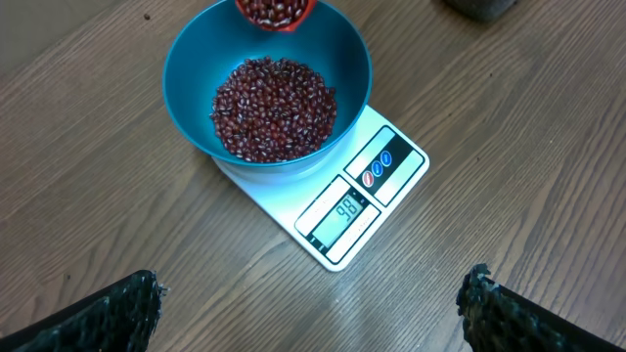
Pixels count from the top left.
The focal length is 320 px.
Taking 5 inches as the threshold, is the surface at <520, 276> beyond it from the camera? Yes or no?
=> Yes
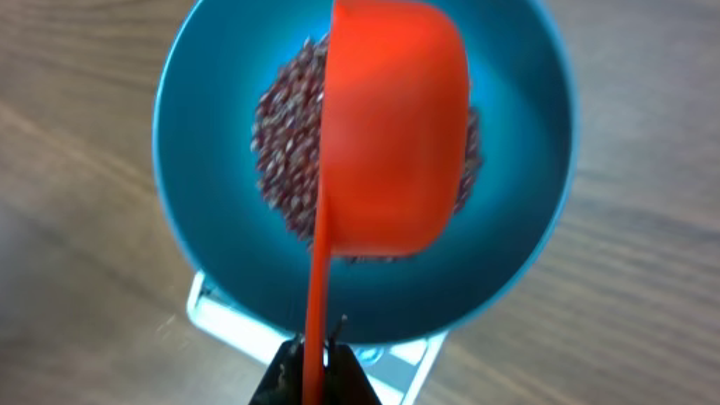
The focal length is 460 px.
Taking 20 inches as the threshold, is the surface at <598, 279> beyond it from the camera? Yes or no?
=> No
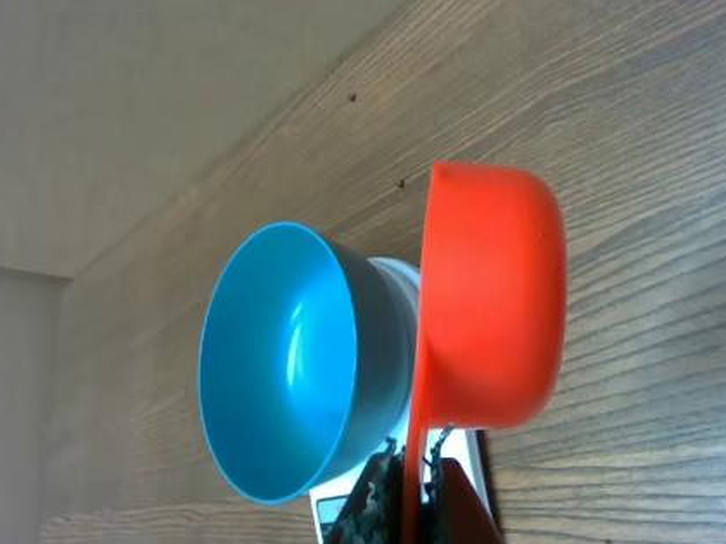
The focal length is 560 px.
Taking 60 inches as the threshold, is the surface at <95, 284> beyond it from the camera? Yes or no?
=> No
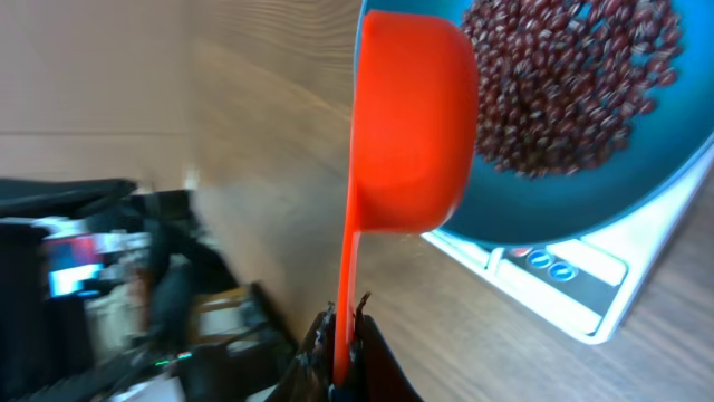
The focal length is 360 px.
Taking 2 inches as the threshold, is the surface at <449, 159> beyond it from the camera? Yes or no?
=> Yes
